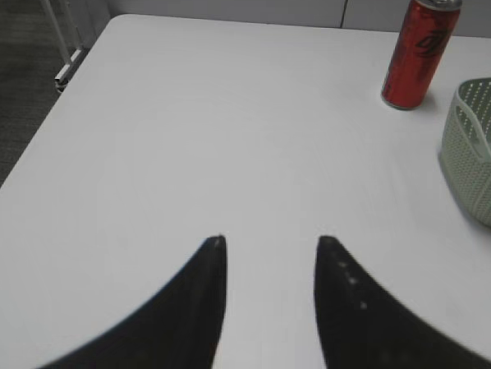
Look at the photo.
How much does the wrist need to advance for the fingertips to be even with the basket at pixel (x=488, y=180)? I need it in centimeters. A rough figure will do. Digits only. 26
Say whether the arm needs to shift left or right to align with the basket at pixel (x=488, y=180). right
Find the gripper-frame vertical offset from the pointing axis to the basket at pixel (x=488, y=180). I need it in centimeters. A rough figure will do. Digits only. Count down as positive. 9
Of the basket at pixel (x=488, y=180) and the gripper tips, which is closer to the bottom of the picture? the gripper tips
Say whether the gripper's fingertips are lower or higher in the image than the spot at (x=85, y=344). higher
